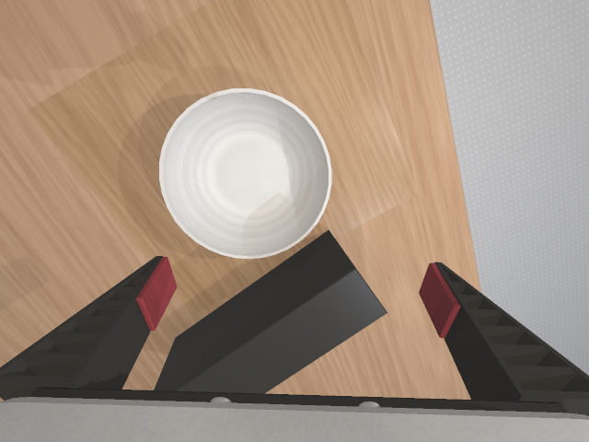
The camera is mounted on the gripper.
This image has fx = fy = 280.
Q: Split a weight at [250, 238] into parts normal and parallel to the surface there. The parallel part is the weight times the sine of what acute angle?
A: 48°
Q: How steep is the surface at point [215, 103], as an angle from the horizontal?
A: 60°
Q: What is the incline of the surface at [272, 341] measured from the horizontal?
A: 0°
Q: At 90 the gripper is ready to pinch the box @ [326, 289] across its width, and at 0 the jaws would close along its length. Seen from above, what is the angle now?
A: 36°
